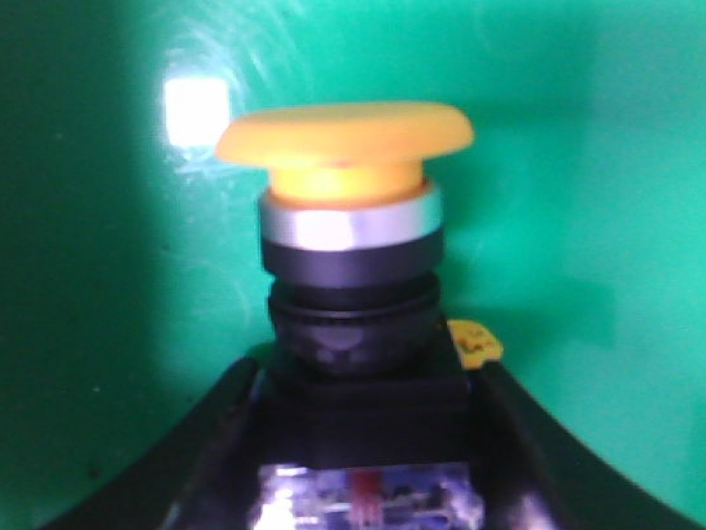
| camera depth of the button seen at (x=347, y=147) | 0.083 metres |
| the green belt seen at (x=626, y=132) range from camera | 0.125 metres |
| point (x=549, y=425) camera depth | 0.086 metres |
| front-most of point (x=496, y=117), point (x=375, y=127) | Point (x=375, y=127) |
| point (x=7, y=166) z distance from camera | 0.117 metres |
| point (x=385, y=255) depth estimate | 0.088 metres |
